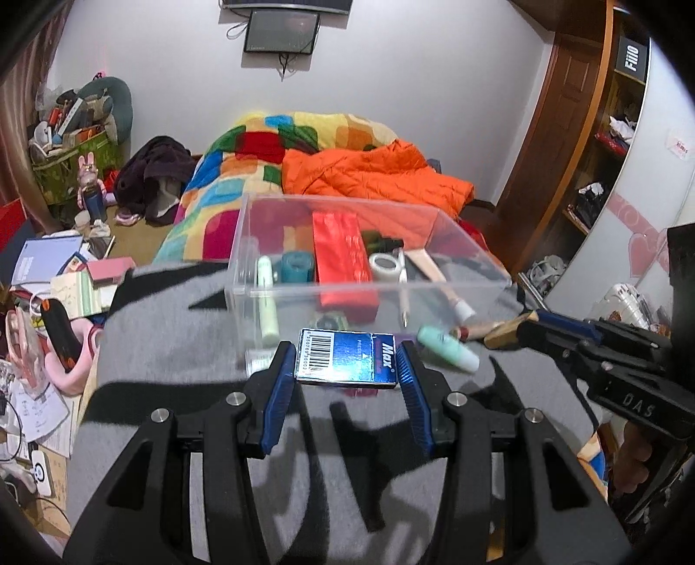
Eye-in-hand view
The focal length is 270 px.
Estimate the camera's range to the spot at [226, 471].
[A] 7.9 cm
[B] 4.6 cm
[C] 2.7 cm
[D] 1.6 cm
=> B
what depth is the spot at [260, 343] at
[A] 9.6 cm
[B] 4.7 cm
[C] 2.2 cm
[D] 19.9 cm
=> D
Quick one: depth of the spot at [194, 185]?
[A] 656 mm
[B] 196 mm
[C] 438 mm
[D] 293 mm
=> A
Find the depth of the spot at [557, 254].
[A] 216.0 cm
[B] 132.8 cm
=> B
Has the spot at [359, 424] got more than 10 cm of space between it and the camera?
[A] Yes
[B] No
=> A
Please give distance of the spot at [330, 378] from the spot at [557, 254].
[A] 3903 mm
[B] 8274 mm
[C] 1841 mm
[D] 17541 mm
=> C
